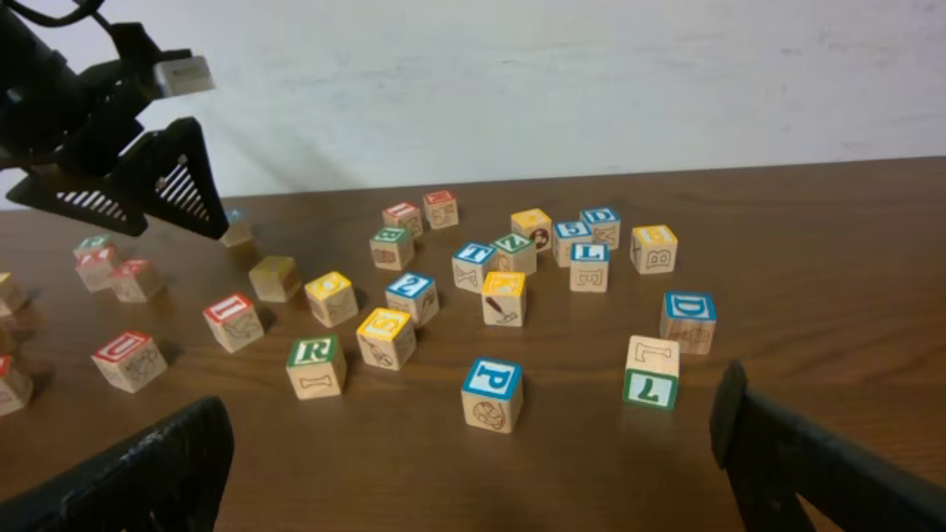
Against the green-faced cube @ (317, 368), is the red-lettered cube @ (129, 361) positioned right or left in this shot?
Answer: Left
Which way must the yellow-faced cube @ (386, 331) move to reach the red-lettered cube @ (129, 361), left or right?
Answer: Left
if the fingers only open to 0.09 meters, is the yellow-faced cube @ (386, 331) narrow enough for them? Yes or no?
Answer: Yes
